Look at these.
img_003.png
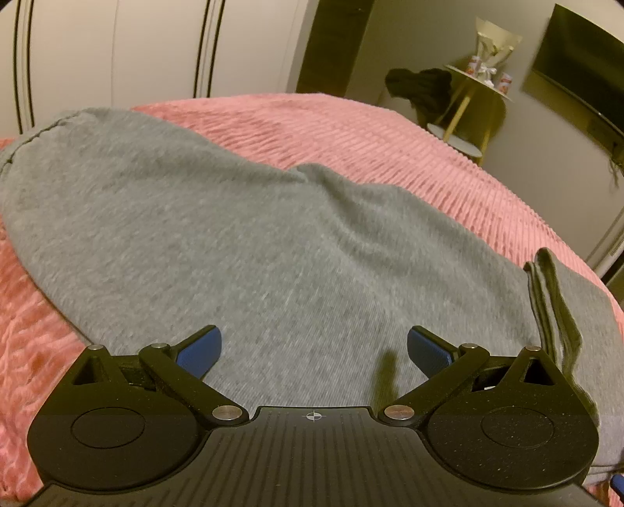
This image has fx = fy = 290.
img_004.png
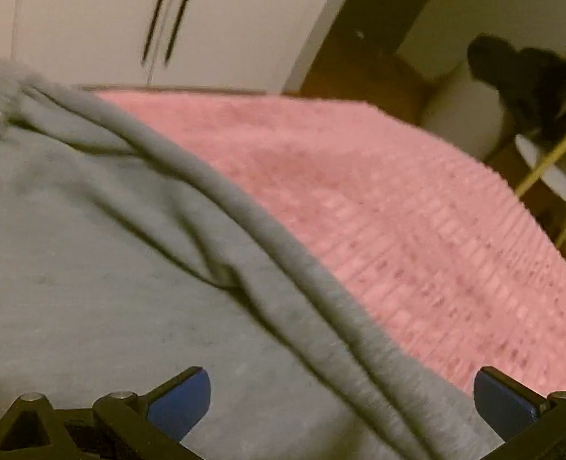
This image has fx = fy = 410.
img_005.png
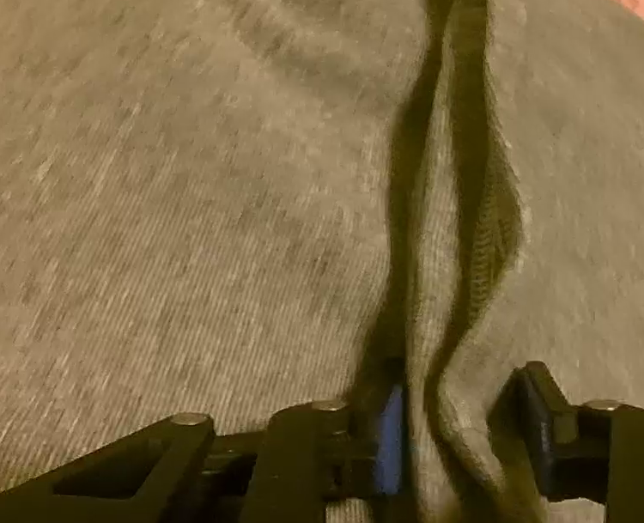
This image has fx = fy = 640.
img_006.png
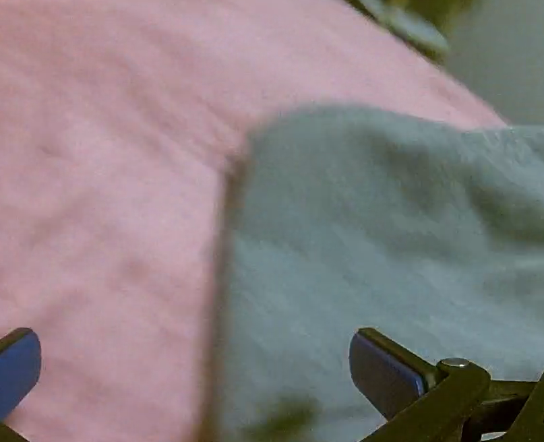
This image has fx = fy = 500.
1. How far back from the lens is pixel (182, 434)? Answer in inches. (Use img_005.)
3.7
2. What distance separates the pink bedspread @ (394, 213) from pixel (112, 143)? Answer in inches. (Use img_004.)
8.2
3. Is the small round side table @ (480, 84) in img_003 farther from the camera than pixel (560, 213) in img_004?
No
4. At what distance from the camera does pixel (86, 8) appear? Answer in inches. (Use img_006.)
17.0
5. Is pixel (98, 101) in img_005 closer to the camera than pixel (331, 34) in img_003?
Yes
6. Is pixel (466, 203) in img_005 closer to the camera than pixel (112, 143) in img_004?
Yes
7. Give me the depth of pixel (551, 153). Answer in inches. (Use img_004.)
50.5
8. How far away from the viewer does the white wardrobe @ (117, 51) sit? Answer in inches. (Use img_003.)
27.8
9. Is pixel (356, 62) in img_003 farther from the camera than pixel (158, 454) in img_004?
Yes
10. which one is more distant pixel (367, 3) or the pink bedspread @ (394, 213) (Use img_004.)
pixel (367, 3)
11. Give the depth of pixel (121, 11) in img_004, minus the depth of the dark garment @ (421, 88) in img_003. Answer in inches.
-26.4
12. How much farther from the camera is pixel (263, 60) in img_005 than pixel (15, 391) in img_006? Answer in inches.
2.6
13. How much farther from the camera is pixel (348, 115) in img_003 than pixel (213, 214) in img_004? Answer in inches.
12.0
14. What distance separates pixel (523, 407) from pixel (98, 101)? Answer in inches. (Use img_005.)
4.7
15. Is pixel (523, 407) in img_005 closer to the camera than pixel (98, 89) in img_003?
Yes
